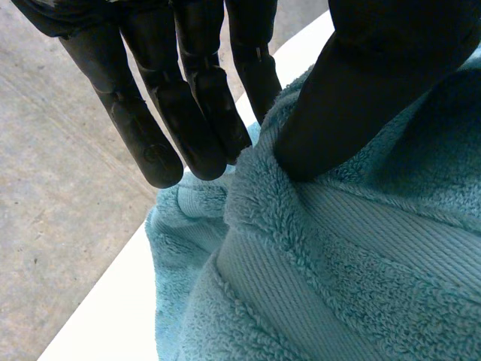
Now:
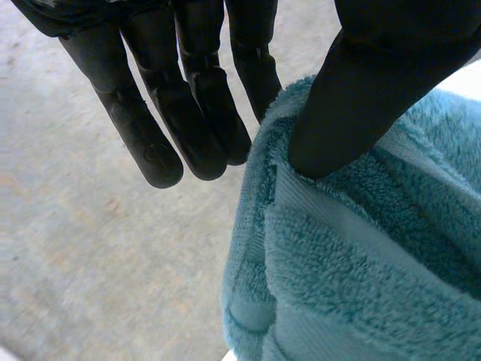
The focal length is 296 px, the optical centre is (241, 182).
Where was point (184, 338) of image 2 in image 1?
out of view
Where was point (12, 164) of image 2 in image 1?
out of view
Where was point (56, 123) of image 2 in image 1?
out of view
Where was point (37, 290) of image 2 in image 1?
out of view
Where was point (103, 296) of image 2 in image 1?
out of view
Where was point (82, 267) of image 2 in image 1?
out of view
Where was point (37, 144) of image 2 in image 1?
out of view
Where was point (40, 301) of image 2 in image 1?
out of view
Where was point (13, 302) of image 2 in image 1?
out of view
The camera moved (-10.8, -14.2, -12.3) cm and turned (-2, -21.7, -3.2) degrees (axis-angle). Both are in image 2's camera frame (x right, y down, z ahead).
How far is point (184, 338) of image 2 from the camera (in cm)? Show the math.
Match in image 1: out of view, so can't triangulate
Estimated depth ≈ 64.8 cm
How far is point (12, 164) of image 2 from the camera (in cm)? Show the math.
Match in image 1: out of view, so can't triangulate
Estimated depth ≈ 59.5 cm
